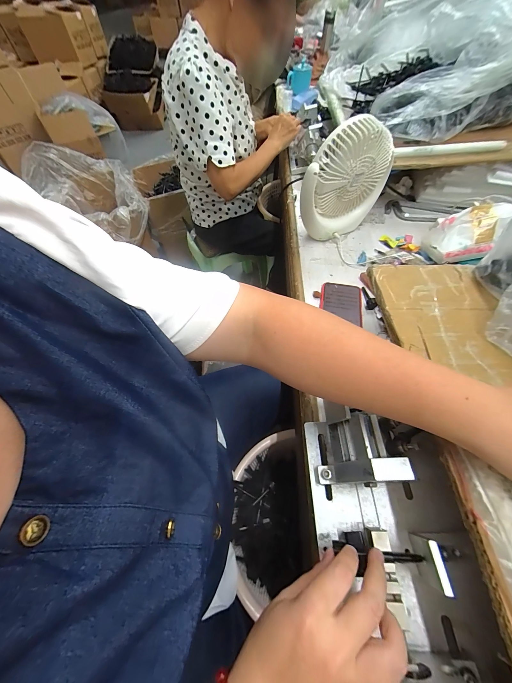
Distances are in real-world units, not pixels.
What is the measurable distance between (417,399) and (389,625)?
0.176 meters

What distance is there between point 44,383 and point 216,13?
976 millimetres

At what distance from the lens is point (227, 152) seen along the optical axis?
64.5 cm

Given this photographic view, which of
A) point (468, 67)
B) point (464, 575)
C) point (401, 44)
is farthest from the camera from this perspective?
point (401, 44)

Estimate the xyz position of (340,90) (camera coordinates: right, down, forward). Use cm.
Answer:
(27.0, -80.2, 79.0)

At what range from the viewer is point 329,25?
1.707 meters

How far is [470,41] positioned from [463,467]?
890 millimetres

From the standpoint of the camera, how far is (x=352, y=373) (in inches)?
8.67

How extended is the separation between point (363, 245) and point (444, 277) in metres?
0.282

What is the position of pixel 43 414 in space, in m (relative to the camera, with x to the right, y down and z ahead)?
(-0.135, 0.046, 0.157)

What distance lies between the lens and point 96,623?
146 mm

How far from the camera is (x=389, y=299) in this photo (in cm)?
32.0

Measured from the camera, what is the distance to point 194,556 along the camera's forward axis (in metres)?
0.201

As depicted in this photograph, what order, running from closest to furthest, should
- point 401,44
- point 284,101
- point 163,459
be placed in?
point 163,459 < point 401,44 < point 284,101

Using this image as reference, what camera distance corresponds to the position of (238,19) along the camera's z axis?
1.900 feet

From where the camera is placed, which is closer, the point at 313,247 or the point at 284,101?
the point at 313,247

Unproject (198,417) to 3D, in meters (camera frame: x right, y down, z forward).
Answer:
(-0.060, 0.080, 0.258)

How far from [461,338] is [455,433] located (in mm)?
155

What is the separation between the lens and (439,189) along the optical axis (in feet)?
2.089

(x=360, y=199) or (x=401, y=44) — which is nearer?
(x=360, y=199)

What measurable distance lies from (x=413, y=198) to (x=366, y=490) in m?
0.741

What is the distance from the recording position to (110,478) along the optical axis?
18.2cm
